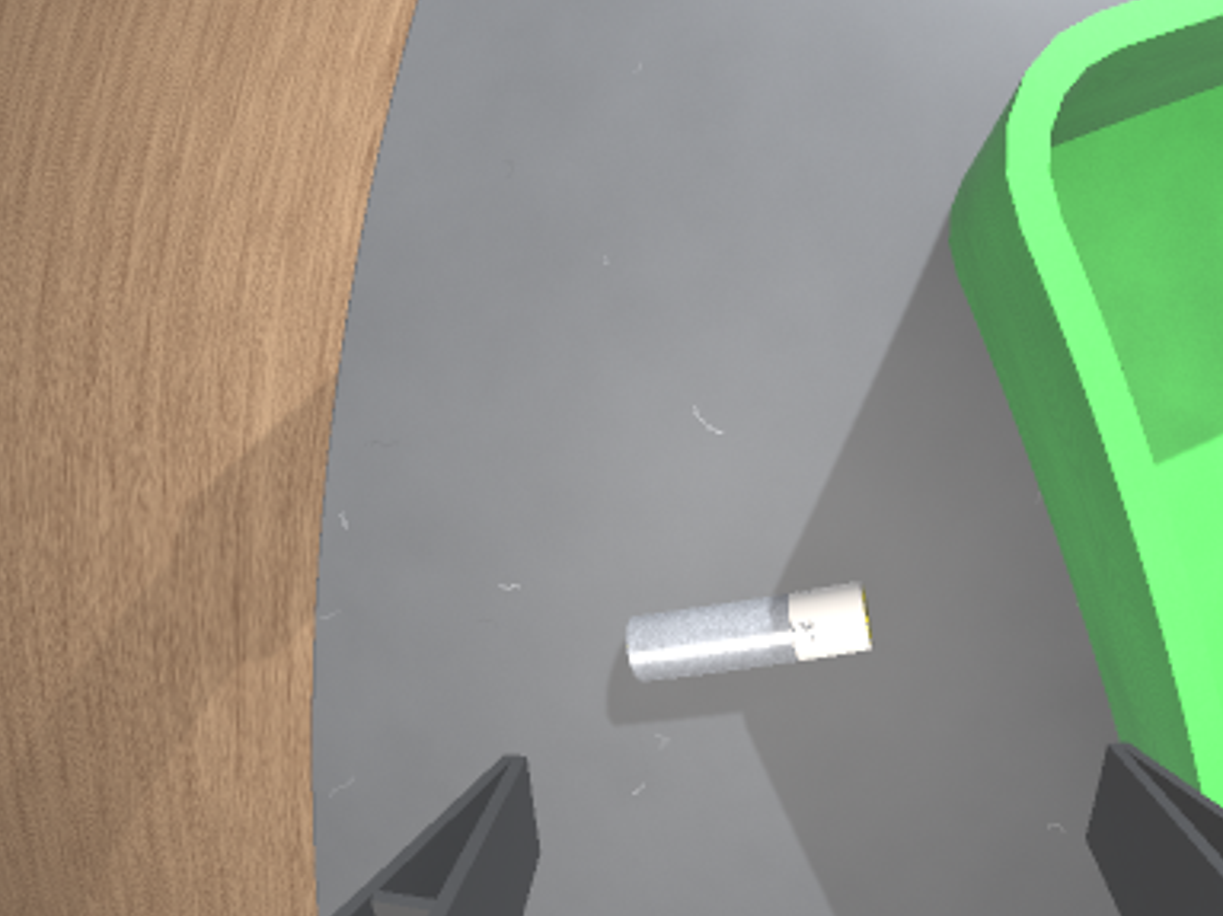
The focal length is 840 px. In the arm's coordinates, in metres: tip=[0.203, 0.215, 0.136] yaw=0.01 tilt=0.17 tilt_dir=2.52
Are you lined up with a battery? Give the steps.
Battery: pixel (748, 633)
Going straight down, the gripper lands at: (840, 634)
Error right in the image ≈ -0.018 m
Error up in the image ≈ -0.001 m
Image right, in the arm's axes = (cos(yaw), sin(yaw)) = (cos(0.01), sin(0.01)) = (1.000, 0.010)
Image up, in the arm's axes = (-sin(yaw), cos(yaw)) = (-0.010, 1.000)
Move = error right * image right + error up * image up = -0.018 * (1.000, 0.010) + (-0.001) * (-0.010, 1.000) = (-0.018, -0.001) m
Goal = tip + move = (0.203, 0.215) + (-0.018, -0.001) = (0.185, 0.214) m
Length of the move = sqrt((-0.018)^2 + (-0.001)^2) = 0.018 m
Lined up (within 0.02 m)? 0.018 < 0.02, so yes
